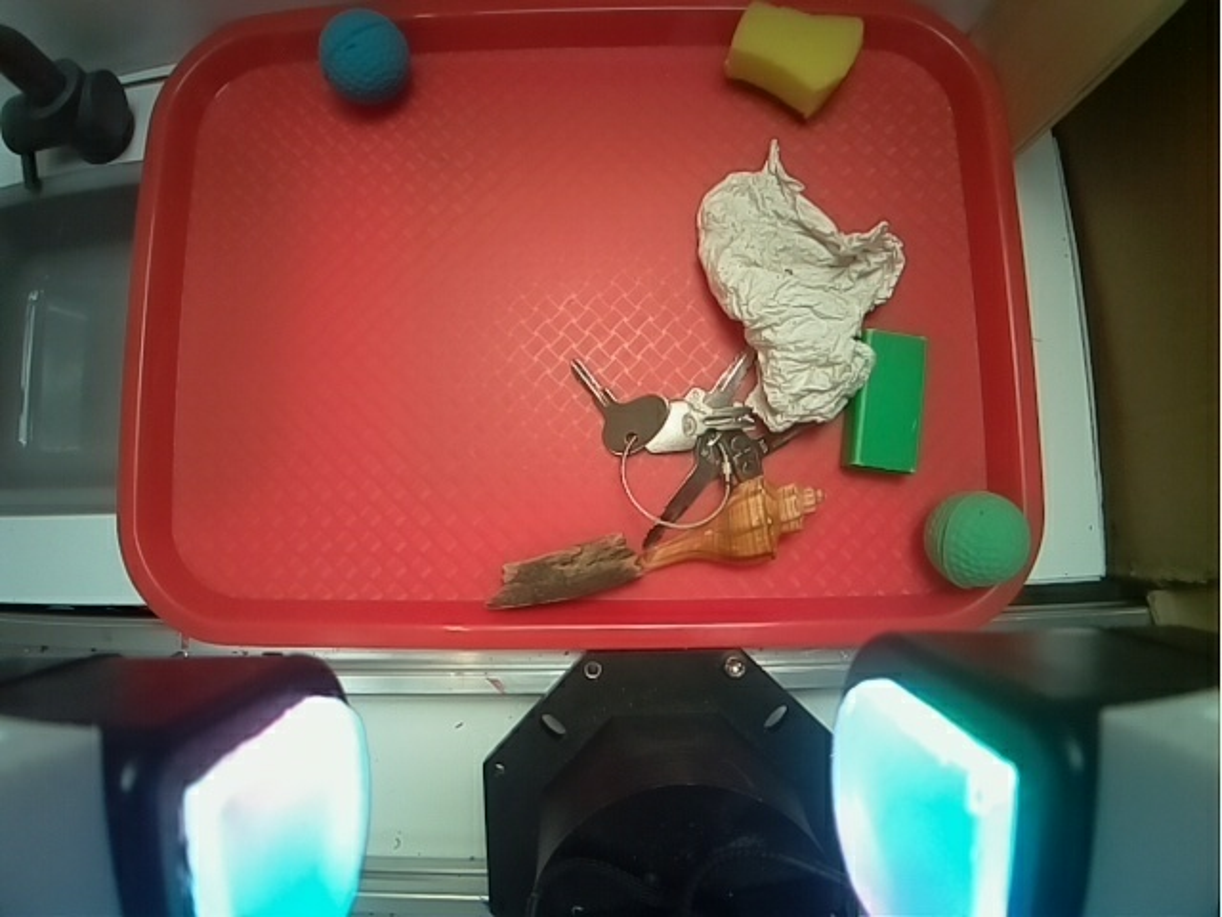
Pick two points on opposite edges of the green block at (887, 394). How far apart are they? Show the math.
Real size ≈ 6.5 cm
Edges: (879, 470), (894, 333)
Size in pixels = √((894 - 879)² + (470 - 333)²) = 138 px
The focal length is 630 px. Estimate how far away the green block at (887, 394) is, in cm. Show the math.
Distance from the camera = focal length × real size / size in pixels = 630 × 6.5 / 138 = 29.7 cm
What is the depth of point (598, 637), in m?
0.28
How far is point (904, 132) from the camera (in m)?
0.31
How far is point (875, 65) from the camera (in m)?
0.32
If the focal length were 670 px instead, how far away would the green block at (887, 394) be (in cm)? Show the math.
Distance from the camera = focal length × real size / size in pixels = 670 × 6.5 / 138 = 31.6 cm
